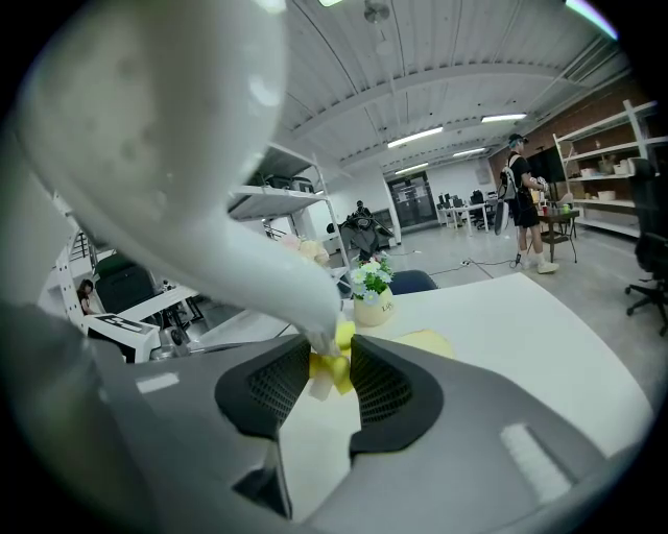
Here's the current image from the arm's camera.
Between pixel <363, 139> and pixel <421, 215>, the one that lies farther from the camera is pixel <421, 215>.
The range from the camera to pixel <381, 122> is 2.41 metres.
Along the optical axis, pixel <374, 139> lies beyond pixel <442, 324> by 2.72 metres.
In this image, the depth of pixel <306, 364> is roughly 0.10 metres.
From the lens, pixel <355, 316> is about 0.45 metres away.
The straight-line distance between pixel <363, 139> and pixel <421, 215> is 2.86 metres.
